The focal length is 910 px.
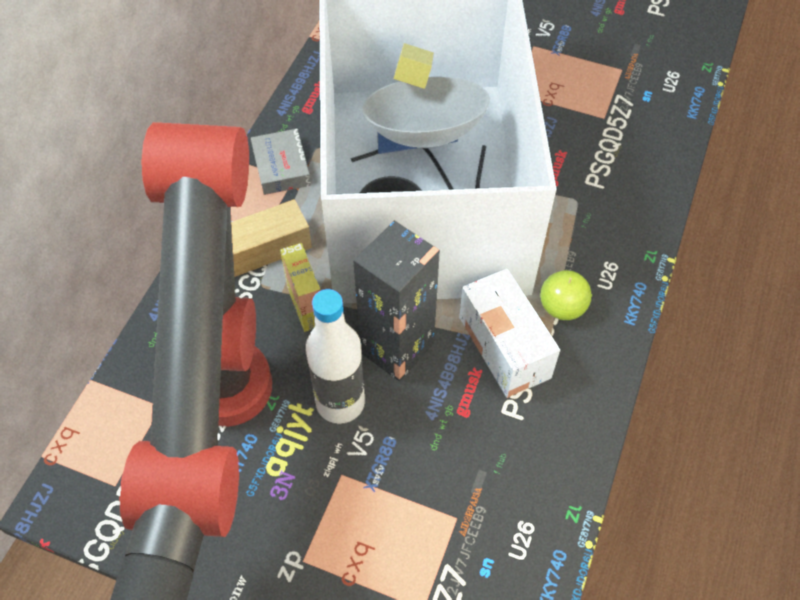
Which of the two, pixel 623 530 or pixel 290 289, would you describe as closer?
pixel 290 289

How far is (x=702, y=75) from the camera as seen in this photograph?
1.410m

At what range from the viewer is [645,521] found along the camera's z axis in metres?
1.673

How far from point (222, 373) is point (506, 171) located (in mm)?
521

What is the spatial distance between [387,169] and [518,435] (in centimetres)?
44.0

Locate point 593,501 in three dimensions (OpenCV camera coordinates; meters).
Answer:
(0.223, 0.232, 1.051)

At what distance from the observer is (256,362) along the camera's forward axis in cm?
110.7

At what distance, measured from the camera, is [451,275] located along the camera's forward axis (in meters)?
1.148

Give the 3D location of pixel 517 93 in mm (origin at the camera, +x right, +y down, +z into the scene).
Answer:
(156, -274, 1210)

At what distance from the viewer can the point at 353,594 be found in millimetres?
996

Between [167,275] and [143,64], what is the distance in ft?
2.709

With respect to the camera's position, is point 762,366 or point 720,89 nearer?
point 720,89

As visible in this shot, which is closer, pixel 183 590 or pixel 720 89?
pixel 183 590

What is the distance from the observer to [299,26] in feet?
7.056

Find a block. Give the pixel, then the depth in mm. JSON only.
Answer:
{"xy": [414, 65], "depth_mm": 1198}

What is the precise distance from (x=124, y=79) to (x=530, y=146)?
2.482ft

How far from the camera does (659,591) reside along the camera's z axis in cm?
160.7

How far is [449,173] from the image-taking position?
4.275 ft
